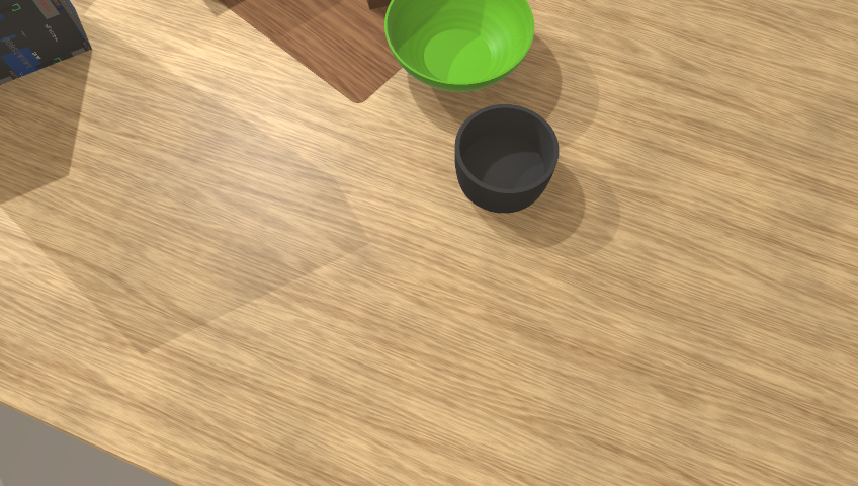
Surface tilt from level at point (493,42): 37 deg
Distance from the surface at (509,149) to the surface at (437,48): 13.0 centimetres
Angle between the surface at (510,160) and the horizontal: 0 deg
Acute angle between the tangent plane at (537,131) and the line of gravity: 3 deg
